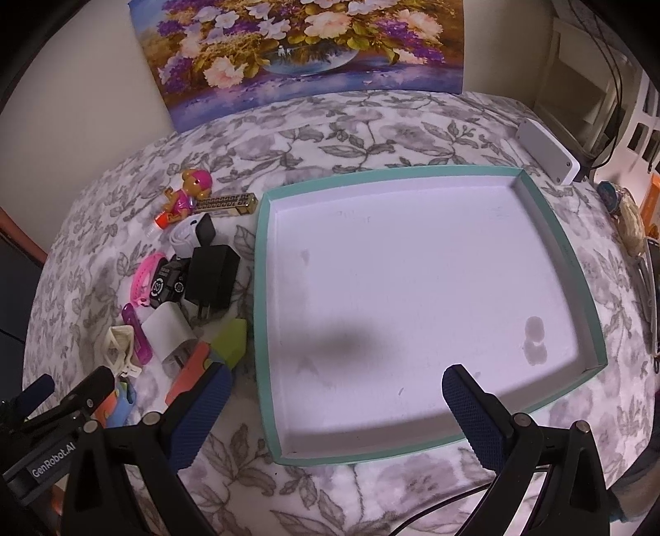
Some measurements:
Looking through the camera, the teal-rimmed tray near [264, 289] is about 19 centimetres away.
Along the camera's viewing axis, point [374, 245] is 22 centimetres out.
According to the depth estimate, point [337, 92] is 36 centimetres from the camera.
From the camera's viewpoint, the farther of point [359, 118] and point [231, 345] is point [359, 118].
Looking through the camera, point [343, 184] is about 23 centimetres away.
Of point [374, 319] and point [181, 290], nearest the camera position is point [374, 319].
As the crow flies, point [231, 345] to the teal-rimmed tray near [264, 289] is 5 centimetres.
